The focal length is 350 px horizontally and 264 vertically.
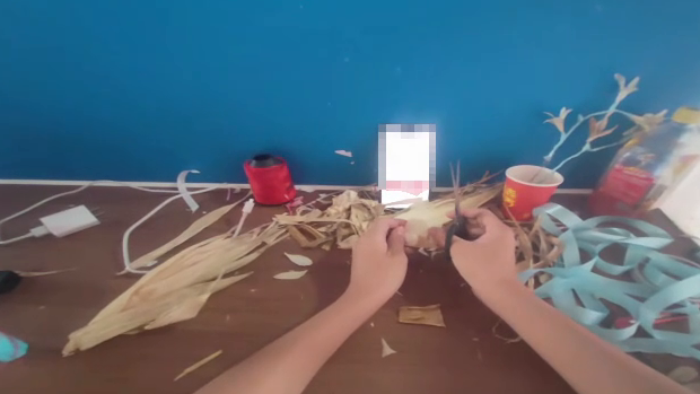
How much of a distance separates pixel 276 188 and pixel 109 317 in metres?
0.282

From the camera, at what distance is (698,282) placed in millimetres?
339

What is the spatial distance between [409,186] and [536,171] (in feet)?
0.599

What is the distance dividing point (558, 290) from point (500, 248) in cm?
10.9

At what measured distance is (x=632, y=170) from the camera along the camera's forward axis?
0.431 metres

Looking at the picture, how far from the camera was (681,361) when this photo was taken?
0.302 metres

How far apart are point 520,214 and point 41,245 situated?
663 millimetres

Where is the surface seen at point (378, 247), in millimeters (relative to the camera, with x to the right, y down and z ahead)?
(33, 73, 378)

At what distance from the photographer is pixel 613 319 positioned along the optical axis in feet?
1.102

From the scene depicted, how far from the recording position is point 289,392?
0.944ft

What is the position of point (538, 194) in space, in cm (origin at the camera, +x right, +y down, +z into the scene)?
(26.2, -0.4, 46.9)

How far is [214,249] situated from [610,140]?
21.88 inches

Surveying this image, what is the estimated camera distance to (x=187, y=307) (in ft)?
1.166

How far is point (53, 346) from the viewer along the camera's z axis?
0.375 m

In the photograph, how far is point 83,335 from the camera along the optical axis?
363 millimetres

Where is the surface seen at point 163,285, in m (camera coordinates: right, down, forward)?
(-0.203, 0.130, 0.400)

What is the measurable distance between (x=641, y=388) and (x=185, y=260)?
1.508 feet

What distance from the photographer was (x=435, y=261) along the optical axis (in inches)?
17.29
